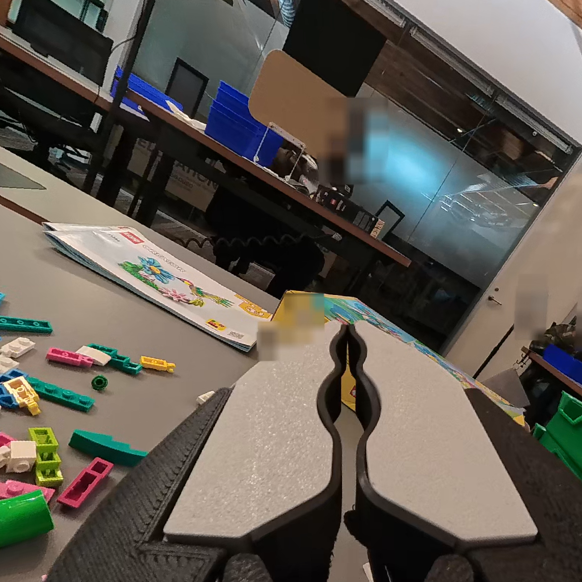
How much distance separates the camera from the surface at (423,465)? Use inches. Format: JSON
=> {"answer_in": 2.7}
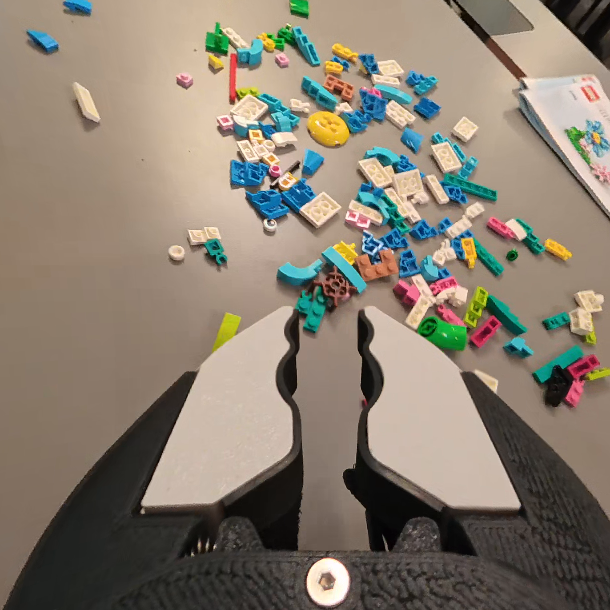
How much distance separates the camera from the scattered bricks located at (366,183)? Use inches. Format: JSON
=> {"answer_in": 10.3}
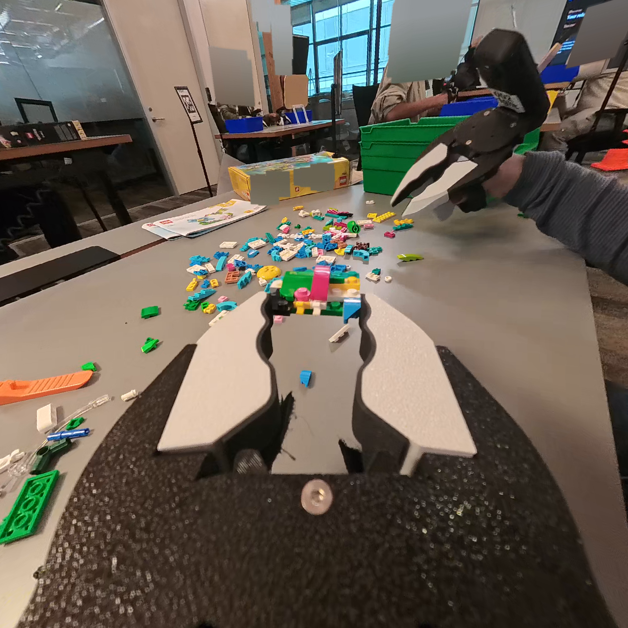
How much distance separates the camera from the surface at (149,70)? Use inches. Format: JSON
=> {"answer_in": 124.1}
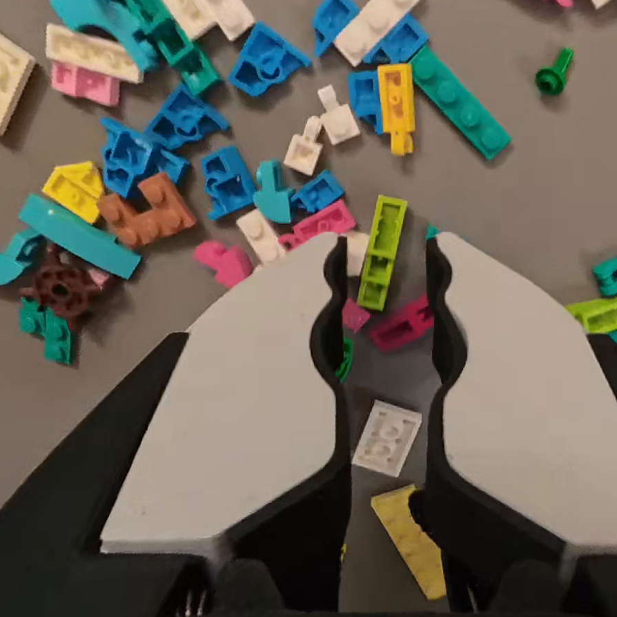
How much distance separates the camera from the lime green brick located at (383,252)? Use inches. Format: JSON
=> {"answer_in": 5.9}
